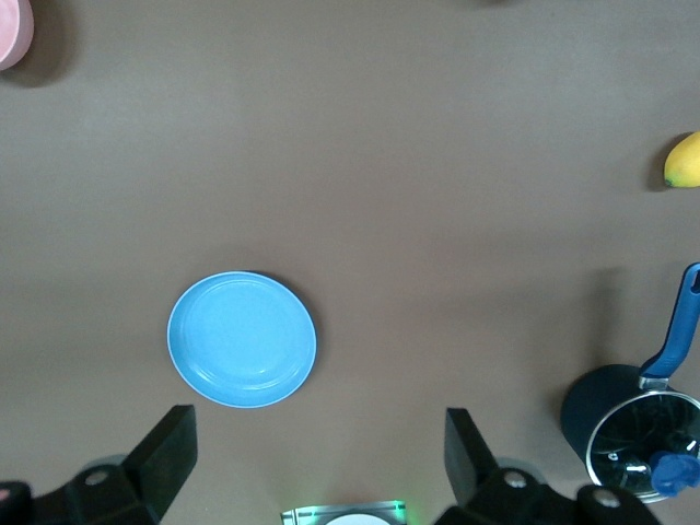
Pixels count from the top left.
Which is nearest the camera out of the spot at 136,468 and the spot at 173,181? the spot at 136,468
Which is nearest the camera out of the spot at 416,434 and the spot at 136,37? the spot at 136,37
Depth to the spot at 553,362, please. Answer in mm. around 606 millimetres
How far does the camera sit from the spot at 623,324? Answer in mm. around 592 millimetres
